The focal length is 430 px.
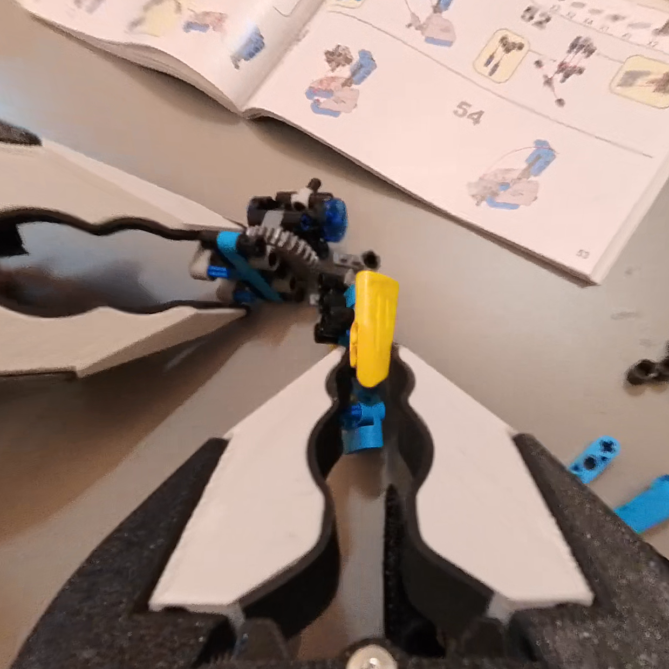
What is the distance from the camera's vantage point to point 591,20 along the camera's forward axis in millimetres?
199

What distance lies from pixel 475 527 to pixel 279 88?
211mm

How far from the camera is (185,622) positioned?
0.189 feet

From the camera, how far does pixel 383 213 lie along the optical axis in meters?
0.197

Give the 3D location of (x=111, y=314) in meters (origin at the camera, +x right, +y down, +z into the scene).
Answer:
(-0.074, -0.004, 0.160)

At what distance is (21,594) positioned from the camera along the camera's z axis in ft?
0.583

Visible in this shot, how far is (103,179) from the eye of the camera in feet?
0.517

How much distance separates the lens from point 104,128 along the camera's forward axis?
26.1 cm

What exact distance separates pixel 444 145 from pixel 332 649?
20.4 centimetres

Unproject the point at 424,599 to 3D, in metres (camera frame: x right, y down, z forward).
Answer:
(0.016, 0.046, 0.067)

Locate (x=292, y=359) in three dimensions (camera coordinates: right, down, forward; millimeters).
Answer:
(-16, 13, 184)

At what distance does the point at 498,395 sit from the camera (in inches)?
6.13

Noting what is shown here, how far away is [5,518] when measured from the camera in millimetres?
193

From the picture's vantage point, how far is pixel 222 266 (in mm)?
172

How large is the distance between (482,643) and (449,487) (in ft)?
0.094
